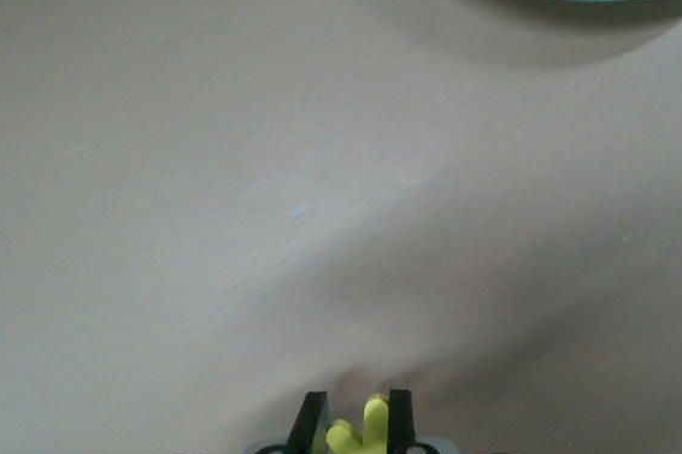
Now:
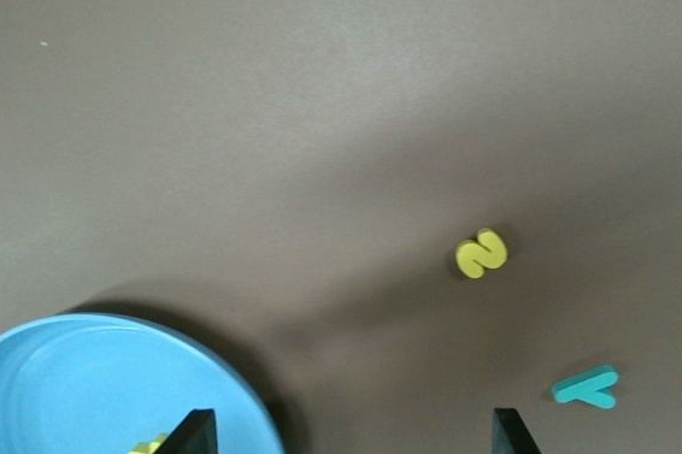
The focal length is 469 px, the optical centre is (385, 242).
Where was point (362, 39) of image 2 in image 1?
[177, 295]
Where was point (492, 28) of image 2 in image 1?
[320, 275]
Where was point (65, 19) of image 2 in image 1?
out of view
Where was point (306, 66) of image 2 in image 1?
[117, 329]
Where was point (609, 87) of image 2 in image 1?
[461, 328]
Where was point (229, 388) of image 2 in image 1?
out of view
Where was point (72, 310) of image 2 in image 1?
out of view
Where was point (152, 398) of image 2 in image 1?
out of view
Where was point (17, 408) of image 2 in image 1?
out of view
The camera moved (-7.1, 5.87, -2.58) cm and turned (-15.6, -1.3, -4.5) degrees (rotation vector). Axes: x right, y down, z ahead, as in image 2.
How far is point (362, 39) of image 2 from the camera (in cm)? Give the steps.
In image 1: (177, 295)
Lens distortion: small
With the camera's turn undone = (177, 295) rotated by (15.6, 1.3, 4.5) degrees = (189, 150)
Disparity in x = 189 - 362 = -173 px
Pixels from centre = 189 - 385 = -196 px
Depth = (focal length × move right - pixels from centre × move ahead) / disparity = (469 × (-7.1) - (-196) × (-2.58)) / (-173) = (-3329.9 - 505.68) / (-173) = -3835.58 / (-173) = 22.2 cm
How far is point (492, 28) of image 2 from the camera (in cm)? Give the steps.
In image 1: (320, 275)
Lens distortion: small
With the camera's turn undone = (320, 275) rotated by (15.6, 1.3, 4.5) degrees = (332, 141)
Disparity in x = 332 - 492 = -160 px
Pixels from centre = 332 - 385 = -53 px
Depth = (focal length × move right - pixels from centre × move ahead) / disparity = (469 × (-7.1) - (-53) × (-2.58)) / (-160) = (-3329.9 - 136.74) / (-160) = -3466.64 / (-160) = 21.7 cm
